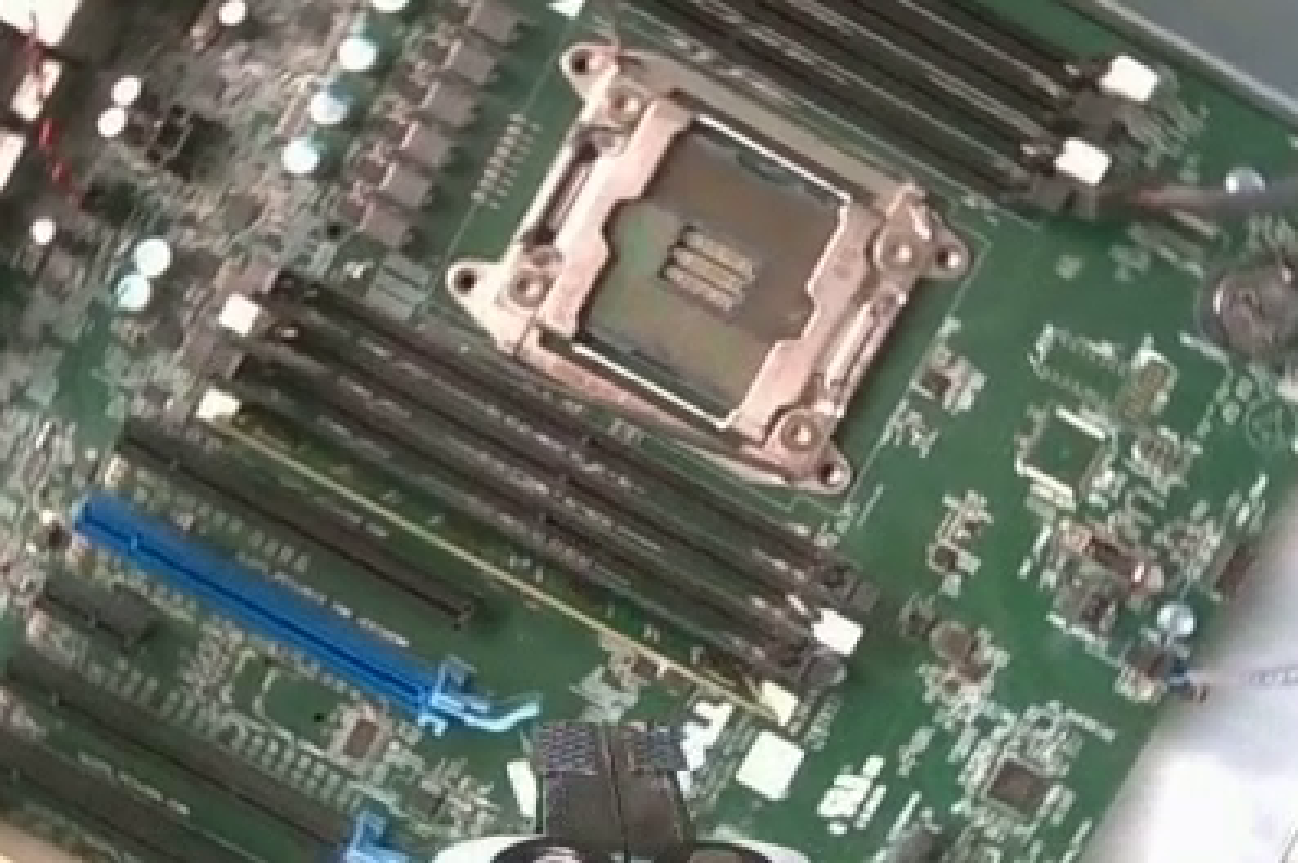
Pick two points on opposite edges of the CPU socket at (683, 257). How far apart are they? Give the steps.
Real size: about 8.4 cm
Edges: (543, 186), (875, 355)
Apparent size = sqrt((875 - 543)^2 + (355 - 186)^2) = 373 px
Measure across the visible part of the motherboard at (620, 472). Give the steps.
Real size: about 29.1 cm
Edges: (5, 226), (1171, 692)
Apparent size = sqrt((1171 - 5)^2 + (692 - 226)^2) = 1256 px
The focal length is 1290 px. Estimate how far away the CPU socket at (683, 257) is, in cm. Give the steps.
Depth = focal length * real size / apparent size = 1290 * 8.4 / 373 = 29.1 cm
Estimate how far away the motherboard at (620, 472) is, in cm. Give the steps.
Depth = focal length * real size / apparent size = 1290 * 29.1 / 1256 = 29.9 cm
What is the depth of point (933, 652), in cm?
29.9
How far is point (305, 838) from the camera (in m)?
0.30
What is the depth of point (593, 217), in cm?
28.9
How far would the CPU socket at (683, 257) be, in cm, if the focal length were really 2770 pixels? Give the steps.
Depth = focal length * real size / apparent size = 2770 * 8.4 / 373 = 62.4 cm
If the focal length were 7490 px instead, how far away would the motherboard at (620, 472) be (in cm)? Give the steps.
Depth = focal length * real size / apparent size = 7490 * 29.1 / 1256 = 173.5 cm
